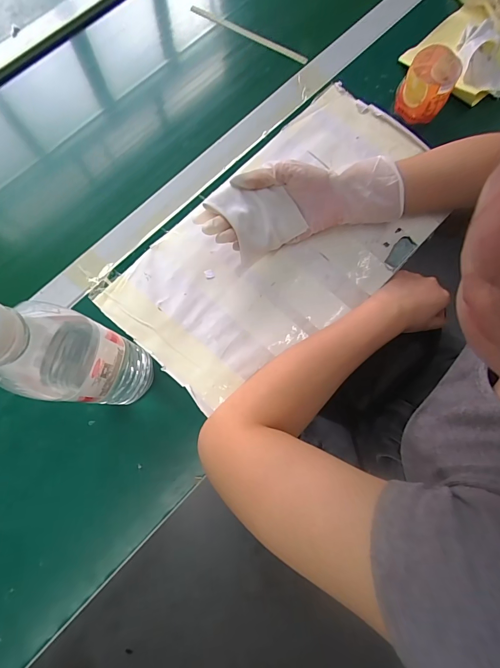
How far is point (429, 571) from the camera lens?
0.14 m

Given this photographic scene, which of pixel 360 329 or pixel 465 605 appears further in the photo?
pixel 360 329

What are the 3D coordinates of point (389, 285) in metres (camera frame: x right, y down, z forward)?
(0.169, -0.059, 0.411)

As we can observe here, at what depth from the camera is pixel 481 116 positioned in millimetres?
485

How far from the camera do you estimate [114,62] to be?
0.59 meters

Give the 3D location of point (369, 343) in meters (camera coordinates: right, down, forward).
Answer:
(0.128, 0.010, 0.362)

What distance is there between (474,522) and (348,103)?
0.52m

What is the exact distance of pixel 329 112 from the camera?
0.47 meters

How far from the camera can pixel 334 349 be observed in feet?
1.15

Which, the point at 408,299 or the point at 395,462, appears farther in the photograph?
the point at 395,462

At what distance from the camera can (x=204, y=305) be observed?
0.40m

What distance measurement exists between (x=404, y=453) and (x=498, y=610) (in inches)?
7.92

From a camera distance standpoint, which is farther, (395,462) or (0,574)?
(395,462)

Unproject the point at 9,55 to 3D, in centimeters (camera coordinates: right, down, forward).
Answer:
(-34.4, -39.8, 48.5)

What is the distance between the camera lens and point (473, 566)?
0.13m

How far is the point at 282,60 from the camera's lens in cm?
50.7

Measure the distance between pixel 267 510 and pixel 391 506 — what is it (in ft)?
0.29

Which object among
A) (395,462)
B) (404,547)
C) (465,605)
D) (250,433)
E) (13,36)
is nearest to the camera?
(465,605)

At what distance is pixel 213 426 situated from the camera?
0.33 metres

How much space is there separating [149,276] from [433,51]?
44.8 centimetres

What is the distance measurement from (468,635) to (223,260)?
0.37 meters

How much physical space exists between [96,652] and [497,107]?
4.817 ft

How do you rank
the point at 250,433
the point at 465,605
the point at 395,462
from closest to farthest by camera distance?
the point at 465,605 → the point at 250,433 → the point at 395,462
